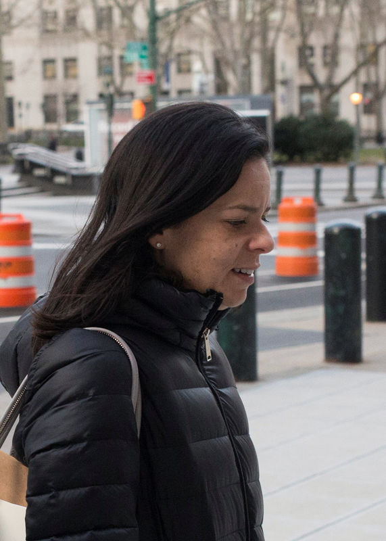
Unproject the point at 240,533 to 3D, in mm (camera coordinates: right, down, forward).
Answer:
(83, 462, 1790)

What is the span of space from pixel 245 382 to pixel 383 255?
121 inches

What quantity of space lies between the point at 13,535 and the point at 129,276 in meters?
0.47

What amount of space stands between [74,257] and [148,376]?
1.05ft

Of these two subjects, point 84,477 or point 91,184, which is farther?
point 91,184

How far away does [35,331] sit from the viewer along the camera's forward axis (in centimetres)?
174

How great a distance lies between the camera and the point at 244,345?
7414mm

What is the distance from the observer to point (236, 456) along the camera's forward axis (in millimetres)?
1823

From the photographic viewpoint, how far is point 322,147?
2045 inches

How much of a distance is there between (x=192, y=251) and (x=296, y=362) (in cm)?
651

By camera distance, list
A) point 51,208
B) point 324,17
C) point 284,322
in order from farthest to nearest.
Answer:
1. point 324,17
2. point 51,208
3. point 284,322

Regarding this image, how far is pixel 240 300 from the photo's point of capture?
187cm

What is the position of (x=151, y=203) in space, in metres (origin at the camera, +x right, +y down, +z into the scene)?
(-0.07, -0.11, 1.73)

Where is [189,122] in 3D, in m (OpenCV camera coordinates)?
(-0.01, -0.26, 1.78)

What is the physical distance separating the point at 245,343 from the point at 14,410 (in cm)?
579

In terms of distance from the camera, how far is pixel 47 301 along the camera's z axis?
5.92 feet

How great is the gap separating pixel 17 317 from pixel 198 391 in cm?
924

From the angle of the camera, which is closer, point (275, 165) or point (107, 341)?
point (107, 341)

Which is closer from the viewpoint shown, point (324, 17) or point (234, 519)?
point (234, 519)

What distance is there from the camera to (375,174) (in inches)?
1718

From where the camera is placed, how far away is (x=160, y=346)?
5.63ft

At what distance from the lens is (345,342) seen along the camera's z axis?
807 cm

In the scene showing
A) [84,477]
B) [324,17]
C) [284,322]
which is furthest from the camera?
[324,17]
